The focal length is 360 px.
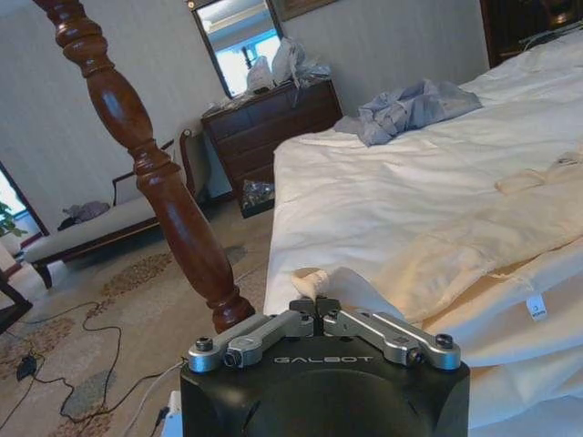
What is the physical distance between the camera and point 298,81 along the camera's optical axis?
2.974 m

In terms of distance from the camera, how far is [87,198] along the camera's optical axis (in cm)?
373.3

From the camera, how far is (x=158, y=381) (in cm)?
149.4

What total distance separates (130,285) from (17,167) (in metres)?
2.150

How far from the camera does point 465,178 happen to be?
2.224 feet

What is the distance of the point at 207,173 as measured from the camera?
3477 mm

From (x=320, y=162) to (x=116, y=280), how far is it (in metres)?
2.255

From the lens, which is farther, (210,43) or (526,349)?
(210,43)

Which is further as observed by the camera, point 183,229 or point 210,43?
point 210,43

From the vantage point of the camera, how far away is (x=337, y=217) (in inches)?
27.91

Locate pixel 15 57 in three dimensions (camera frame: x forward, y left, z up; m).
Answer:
(3.253, 2.543, 1.508)

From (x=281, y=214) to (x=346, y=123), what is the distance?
819 mm

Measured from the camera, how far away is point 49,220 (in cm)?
379.9

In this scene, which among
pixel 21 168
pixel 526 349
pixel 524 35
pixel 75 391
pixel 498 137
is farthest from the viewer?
pixel 21 168

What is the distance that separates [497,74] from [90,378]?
235.6cm

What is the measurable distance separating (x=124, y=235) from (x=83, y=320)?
959 millimetres

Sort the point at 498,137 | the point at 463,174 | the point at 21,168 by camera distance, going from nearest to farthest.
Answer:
the point at 463,174 → the point at 498,137 → the point at 21,168

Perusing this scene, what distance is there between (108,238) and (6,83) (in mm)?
1800

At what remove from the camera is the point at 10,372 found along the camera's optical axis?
202.5 centimetres

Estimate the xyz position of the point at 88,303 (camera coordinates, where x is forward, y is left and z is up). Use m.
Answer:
(2.558, 1.470, -0.580)

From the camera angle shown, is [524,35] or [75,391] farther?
[524,35]

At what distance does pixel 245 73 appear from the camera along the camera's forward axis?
3.369 meters

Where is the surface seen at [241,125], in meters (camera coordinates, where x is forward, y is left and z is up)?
(3.096, 0.446, 0.843)
